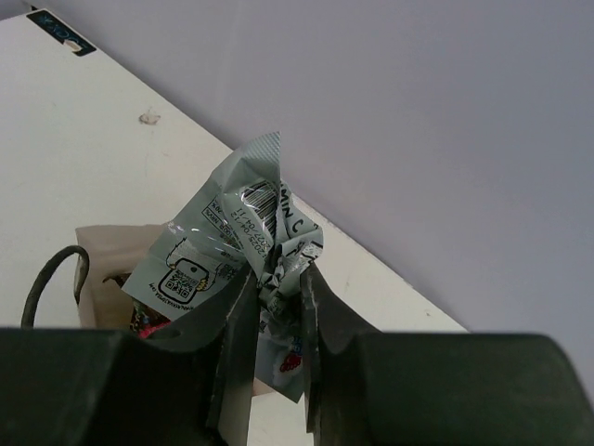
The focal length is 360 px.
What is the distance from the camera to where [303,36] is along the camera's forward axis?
1.311 feet

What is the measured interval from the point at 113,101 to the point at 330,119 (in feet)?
1.09

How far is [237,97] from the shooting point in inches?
20.03

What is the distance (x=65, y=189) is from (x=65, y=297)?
14.2 cm

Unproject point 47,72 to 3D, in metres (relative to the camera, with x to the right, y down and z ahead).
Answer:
(-0.363, -0.226, 0.522)

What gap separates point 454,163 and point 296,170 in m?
0.23

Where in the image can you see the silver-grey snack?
(233, 233)

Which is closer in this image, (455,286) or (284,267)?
(284,267)

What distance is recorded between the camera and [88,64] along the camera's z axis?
55.6 cm

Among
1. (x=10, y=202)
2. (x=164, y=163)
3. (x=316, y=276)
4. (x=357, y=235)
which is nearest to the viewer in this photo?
(x=316, y=276)

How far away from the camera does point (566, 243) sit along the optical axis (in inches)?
15.33

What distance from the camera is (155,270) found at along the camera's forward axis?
139 millimetres

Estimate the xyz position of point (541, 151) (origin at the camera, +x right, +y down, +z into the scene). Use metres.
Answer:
(0.234, -0.074, 0.345)

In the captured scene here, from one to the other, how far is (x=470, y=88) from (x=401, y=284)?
0.30m

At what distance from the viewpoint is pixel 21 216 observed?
16.21 inches

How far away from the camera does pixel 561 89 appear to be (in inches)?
12.07

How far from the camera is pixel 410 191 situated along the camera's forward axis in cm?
45.7

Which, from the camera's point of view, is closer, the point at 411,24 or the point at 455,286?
the point at 411,24
